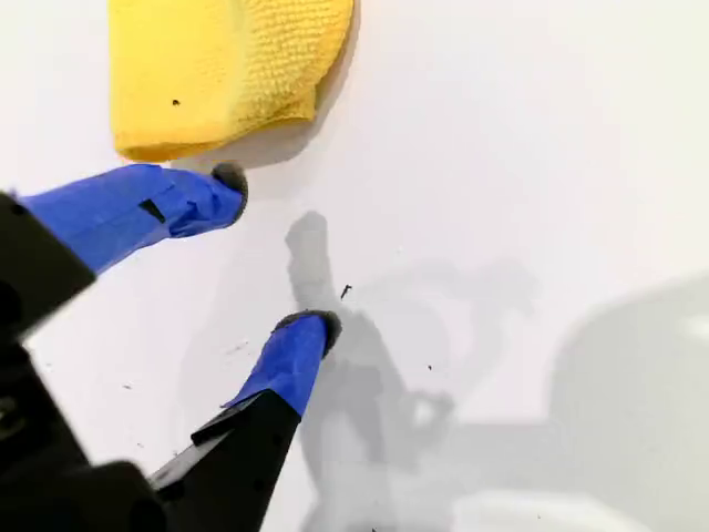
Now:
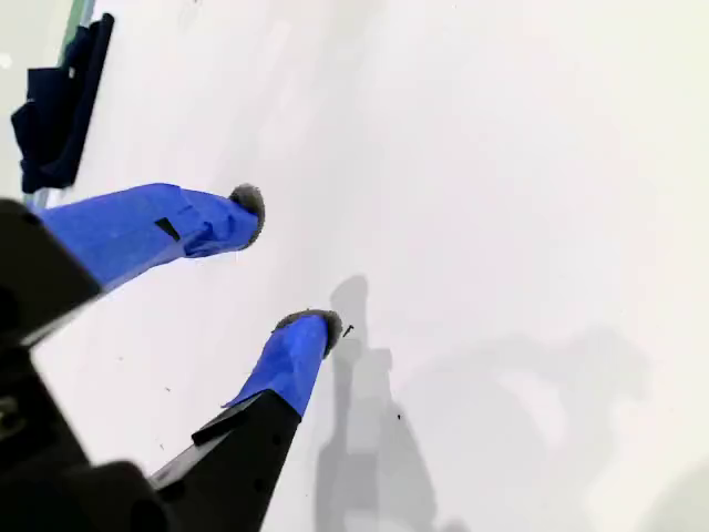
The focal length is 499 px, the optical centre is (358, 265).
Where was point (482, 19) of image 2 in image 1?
out of view
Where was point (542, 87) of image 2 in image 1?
out of view
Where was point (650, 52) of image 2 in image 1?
out of view
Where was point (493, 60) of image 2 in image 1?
out of view
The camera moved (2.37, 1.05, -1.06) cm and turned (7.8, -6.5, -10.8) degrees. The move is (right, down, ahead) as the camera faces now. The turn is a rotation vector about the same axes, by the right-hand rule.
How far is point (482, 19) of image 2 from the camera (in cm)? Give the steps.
In image 1: out of view, so can't triangulate
Depth by eye ≈ 16.8 cm
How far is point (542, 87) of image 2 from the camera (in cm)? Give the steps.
In image 1: out of view, so can't triangulate
Depth by eye ≈ 15.1 cm
